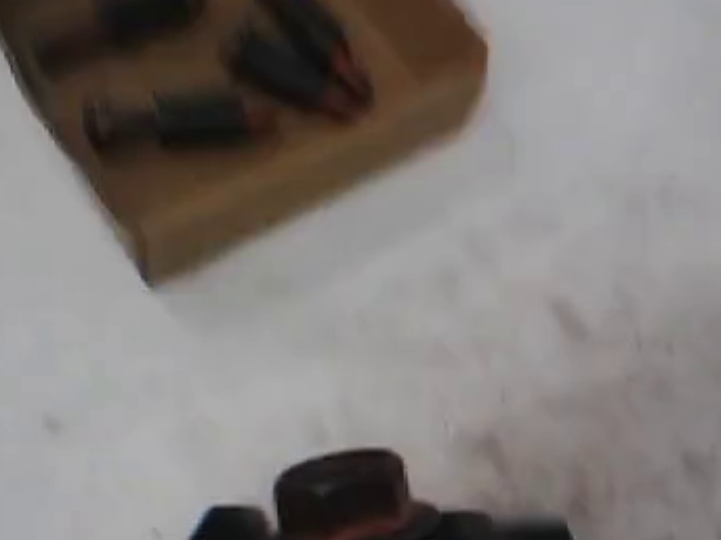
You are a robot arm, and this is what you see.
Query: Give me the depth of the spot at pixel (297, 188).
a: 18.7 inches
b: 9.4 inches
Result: a
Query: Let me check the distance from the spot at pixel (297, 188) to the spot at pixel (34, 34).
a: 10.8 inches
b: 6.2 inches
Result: b
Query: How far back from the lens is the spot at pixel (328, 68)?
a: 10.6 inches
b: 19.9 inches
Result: b
